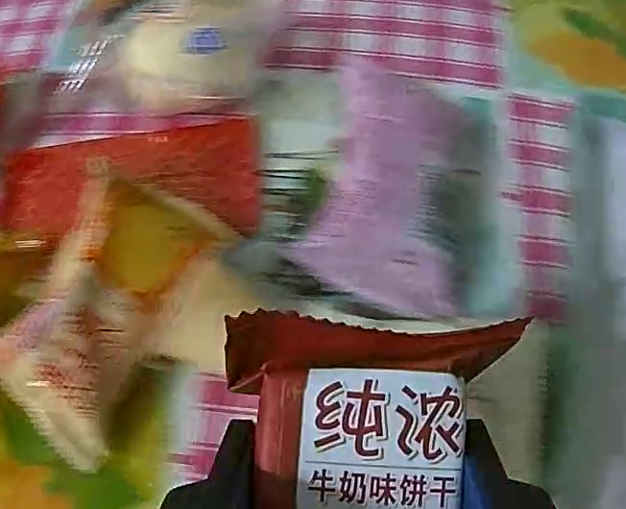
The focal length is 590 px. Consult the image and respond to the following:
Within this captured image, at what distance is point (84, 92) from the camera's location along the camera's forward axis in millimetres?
282

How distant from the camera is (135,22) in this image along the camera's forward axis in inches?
9.42

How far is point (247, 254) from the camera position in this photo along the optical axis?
239mm

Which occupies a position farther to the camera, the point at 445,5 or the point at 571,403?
the point at 445,5

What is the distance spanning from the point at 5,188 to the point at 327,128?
152mm

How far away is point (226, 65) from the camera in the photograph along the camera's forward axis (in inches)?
9.00

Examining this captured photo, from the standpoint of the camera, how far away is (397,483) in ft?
0.322

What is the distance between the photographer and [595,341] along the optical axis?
0.706 feet

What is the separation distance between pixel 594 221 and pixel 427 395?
0.580ft

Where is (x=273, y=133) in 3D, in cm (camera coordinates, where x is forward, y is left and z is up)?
(26.8, 1.9, 5.6)

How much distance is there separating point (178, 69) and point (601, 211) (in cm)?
19.4

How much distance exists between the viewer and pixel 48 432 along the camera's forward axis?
7.45 inches

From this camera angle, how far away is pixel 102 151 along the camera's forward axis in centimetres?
25.1

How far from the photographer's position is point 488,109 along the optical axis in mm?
272

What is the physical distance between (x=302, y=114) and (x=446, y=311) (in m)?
0.117

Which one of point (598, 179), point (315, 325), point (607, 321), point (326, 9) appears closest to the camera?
point (315, 325)

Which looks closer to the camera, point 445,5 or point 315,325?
point 315,325

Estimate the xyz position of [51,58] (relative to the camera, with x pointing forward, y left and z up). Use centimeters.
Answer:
(29.3, 14.6, 11.0)

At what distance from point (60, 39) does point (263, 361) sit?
27.3 centimetres

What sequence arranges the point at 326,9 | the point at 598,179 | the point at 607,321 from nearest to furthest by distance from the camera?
the point at 607,321, the point at 598,179, the point at 326,9

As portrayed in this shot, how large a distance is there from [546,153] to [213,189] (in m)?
0.155

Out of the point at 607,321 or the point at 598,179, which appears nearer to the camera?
the point at 607,321

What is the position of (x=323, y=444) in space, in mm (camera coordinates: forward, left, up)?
(102, -2, -34)
